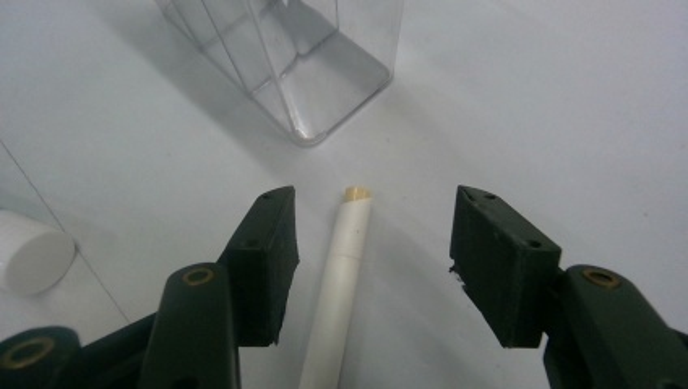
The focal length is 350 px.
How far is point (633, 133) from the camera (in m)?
0.15
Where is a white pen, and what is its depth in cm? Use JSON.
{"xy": [341, 284], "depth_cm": 12.9}
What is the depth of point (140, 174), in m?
0.16
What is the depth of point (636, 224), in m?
0.14
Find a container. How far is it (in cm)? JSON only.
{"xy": [301, 65], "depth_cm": 13.0}
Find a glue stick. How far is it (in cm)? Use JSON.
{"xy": [31, 261], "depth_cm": 12.7}
